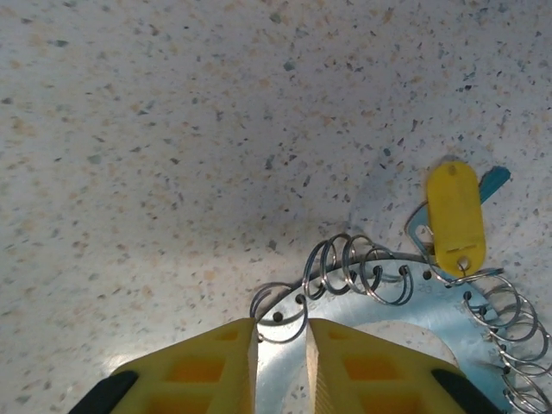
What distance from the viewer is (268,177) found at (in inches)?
5.08

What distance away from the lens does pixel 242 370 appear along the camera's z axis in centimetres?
6.6

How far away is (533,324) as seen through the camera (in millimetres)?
147

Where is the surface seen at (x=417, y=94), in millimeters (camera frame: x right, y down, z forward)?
(56, -46, 134)

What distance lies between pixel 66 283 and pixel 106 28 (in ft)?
0.299

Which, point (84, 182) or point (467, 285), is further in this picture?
point (467, 285)

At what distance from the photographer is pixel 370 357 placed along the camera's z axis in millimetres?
71

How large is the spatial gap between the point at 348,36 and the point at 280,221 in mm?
75

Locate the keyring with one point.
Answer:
(431, 302)

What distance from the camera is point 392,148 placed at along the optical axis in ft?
0.444

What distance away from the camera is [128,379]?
6.1cm

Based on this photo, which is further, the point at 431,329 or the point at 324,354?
the point at 431,329

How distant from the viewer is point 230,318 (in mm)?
134

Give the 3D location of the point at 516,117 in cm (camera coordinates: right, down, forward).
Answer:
(10.2, -3.9, 14.2)

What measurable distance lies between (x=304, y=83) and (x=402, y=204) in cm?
6.3

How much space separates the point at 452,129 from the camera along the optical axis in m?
0.138

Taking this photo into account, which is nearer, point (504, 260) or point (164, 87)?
point (164, 87)

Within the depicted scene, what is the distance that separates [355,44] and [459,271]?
4.03 inches
